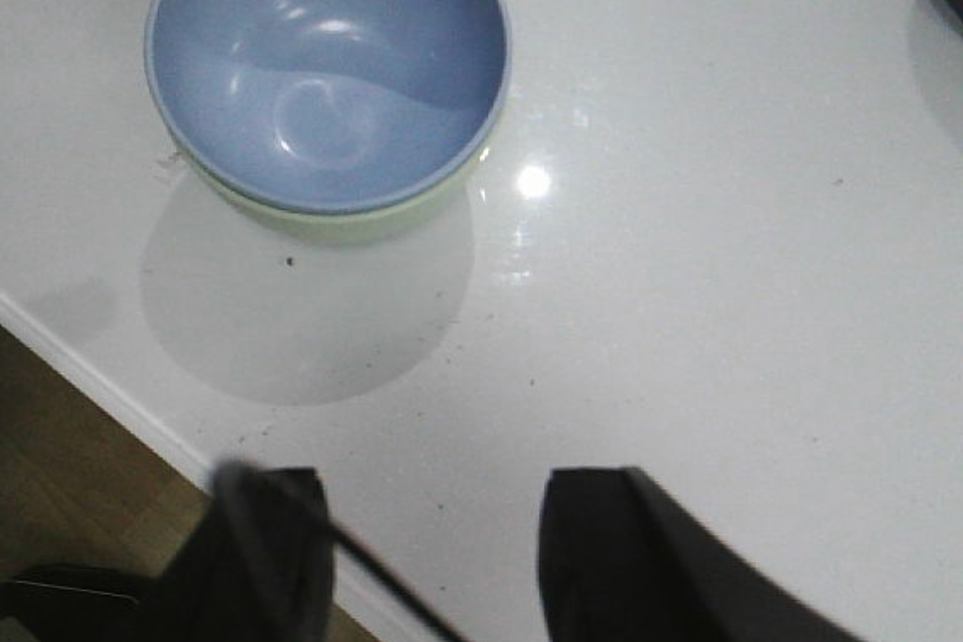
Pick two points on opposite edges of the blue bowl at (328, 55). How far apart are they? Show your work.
Actual size: about 13.2 cm
Edges: (146, 67), (507, 67)
Size in pixels = 507 - 146 = 361 px
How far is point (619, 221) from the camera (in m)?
0.365
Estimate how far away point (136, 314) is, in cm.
34.5
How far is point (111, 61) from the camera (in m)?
0.398
